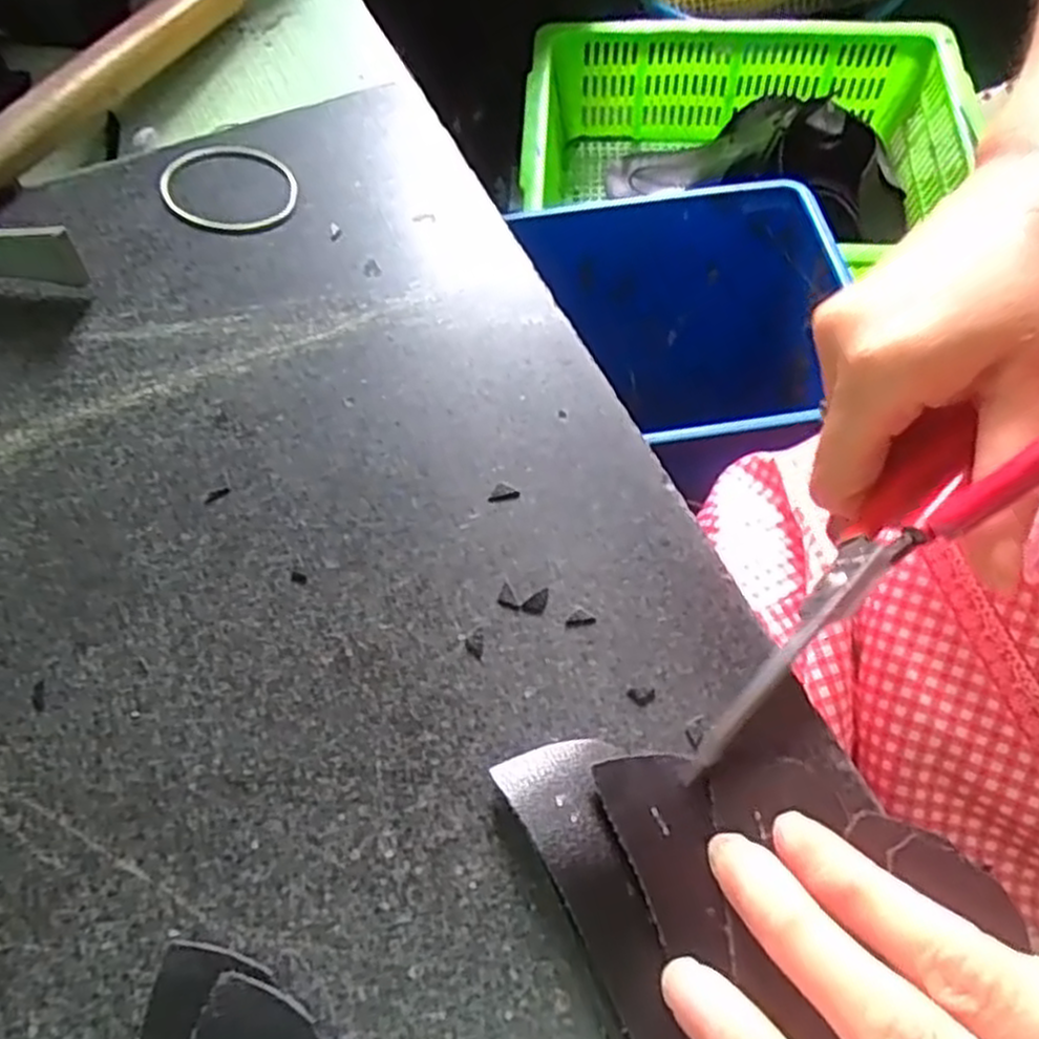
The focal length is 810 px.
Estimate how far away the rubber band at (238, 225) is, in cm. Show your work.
Edge pixels: (158, 187), (299, 187)
True span ~ 5.6 cm
Span in pixels = 299 - 158 = 141 px
Depth = focal length * true span / span in pixels = 810 * 5.6 / 141 = 32.2 cm
